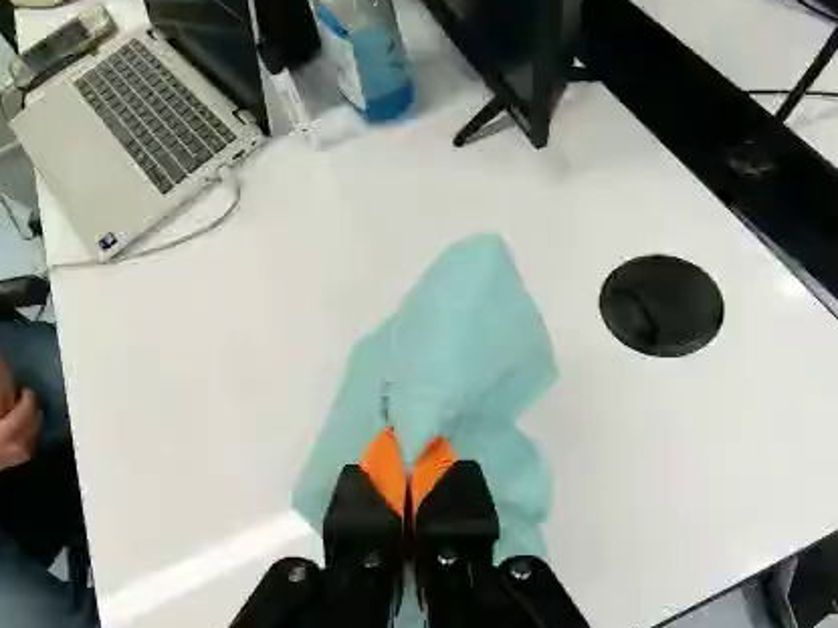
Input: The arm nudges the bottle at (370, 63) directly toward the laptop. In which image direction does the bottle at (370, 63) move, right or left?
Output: left
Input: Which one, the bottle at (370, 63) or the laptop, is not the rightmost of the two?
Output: the laptop
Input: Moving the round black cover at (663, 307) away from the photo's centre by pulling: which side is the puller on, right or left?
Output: right
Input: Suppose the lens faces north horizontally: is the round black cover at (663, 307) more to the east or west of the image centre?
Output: east
